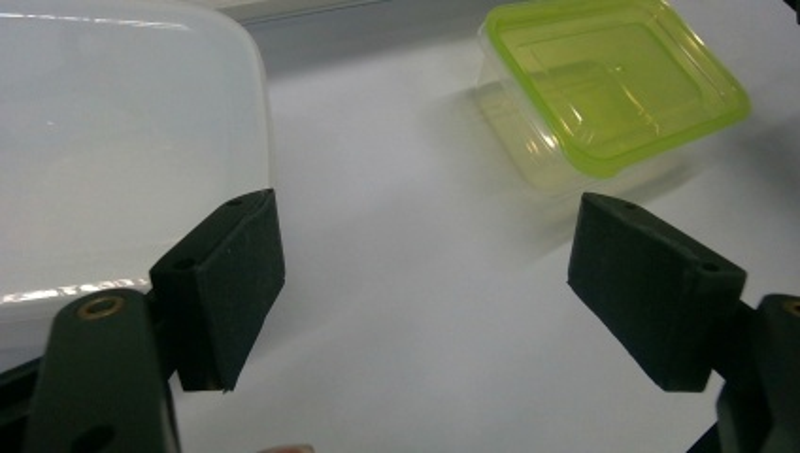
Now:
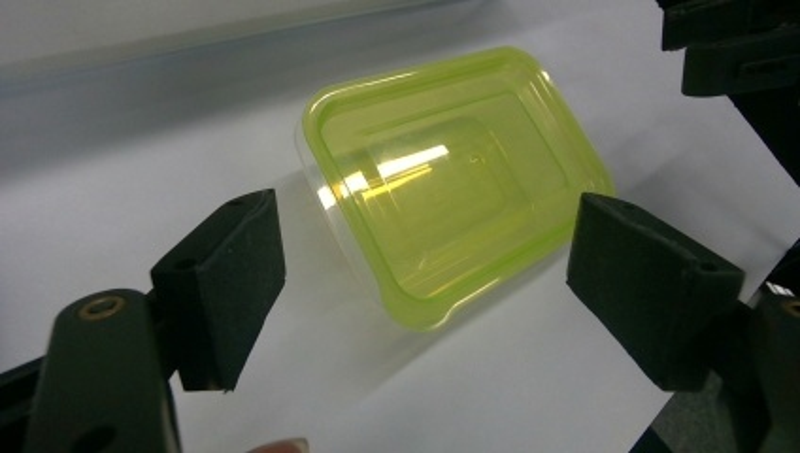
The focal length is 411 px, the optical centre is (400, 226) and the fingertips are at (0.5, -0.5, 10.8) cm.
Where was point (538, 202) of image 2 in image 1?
[668, 110]
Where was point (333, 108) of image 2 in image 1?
[503, 25]
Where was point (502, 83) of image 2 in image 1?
[632, 17]
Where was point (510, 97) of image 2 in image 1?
[639, 27]
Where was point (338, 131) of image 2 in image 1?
[509, 41]
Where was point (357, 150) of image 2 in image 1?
[524, 56]
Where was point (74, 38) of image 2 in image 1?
out of view
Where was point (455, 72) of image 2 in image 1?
[593, 5]
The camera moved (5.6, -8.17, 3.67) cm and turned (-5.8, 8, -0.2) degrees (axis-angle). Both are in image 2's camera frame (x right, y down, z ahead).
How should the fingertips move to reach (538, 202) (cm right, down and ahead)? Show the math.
In image 1: (668, 110)
Lens distortion: small
With the camera's turn undone = (668, 110) rotated by (5.8, -8, 0.2) degrees = (600, 75)
Parallax in y = 75 - 202 = -127 px
Pixels from centre = 75 - 226 = -151 px
Depth = (focal length * move down - pixels from centre * move ahead) / parallax = (411 * (-8.17) - (-151) * 3.67) / (-127) = (-3357.87 - (-554.17)) / (-127) = -2803.7 / (-127) = 22.1 cm
Right of the camera = (x - centre x) * depth / focal length = (538 - 400) * 22.1 / 411 = 7.4 cm
Down from the camera = (y - centre y) * depth / focal length = (202 - 226) * 22.1 / 411 = -1.3 cm
From the fingertips = (right, down, depth) - fingertips = (7.4, -1.3, 22.1) - (0.5, -0.5, 10.8) = (6.9, -0.8, 11.3) cm
Between the fingers? no
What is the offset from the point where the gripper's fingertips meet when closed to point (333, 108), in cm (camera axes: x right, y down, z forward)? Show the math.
In image 1: (503, 25)
Lens distortion: small
With the camera's turn undone = (503, 25) rotated by (5.8, -8, 0.2) degrees = (448, -23)
Parallax in y = -23 - 108 = -131 px
Pixels from centre = -23 - 226 = -249 px
Depth = (focal length * move down - pixels from centre * move ahead) / parallax = (411 * (-8.17) - (-249) * 3.67) / (-131) = (-3357.87 - (-913.83)) / (-131) = -2444.04 / (-131) = 18.7 cm
Right of the camera = (x - centre x) * depth / focal length = (333 - 400) * 18.7 / 411 = -3.0 cm
Down from the camera = (y - centre y) * depth / focal length = (108 - 226) * 18.7 / 411 = -5.4 cm
From the fingertips = (right, down, depth) - fingertips = (-3.0, -5.4, 18.7) - (0.5, -0.5, 10.8) = (-3.5, -4.9, 7.9) cm
Between the fingers? no
